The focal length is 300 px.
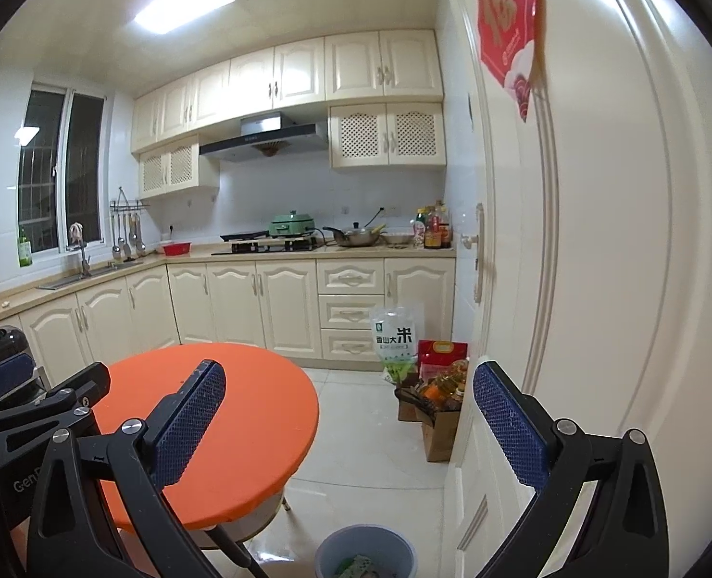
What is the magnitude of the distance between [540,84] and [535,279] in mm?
252

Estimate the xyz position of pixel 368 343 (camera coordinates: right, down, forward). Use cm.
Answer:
(8.1, 33.8, 183.4)

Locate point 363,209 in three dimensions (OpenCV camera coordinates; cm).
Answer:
(5.5, -58.9, 216.2)

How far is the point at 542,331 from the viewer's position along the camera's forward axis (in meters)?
0.326

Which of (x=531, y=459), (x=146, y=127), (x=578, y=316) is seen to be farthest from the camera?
(x=146, y=127)

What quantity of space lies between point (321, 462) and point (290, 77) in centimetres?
223.7

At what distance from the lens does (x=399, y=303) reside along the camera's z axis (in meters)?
1.735

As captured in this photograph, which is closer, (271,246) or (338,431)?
(338,431)

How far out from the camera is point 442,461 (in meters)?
1.104

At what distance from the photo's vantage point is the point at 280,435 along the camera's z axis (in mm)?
401

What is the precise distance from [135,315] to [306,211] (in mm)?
1497

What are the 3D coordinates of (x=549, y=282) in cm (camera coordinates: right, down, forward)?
(23.6, -0.6, 30.8)

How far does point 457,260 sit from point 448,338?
0.489 m

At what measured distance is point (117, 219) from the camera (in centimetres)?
185.1

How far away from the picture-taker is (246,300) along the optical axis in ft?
6.184

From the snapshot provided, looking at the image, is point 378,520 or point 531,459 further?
point 378,520

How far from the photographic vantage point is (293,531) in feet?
2.561

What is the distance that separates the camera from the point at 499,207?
1.680 ft

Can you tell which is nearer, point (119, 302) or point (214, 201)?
point (119, 302)

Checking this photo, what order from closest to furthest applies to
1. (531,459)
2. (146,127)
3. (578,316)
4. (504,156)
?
(531,459) < (578,316) < (504,156) < (146,127)

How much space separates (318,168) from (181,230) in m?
1.430

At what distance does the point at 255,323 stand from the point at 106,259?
1428mm

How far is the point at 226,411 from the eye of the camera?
449mm
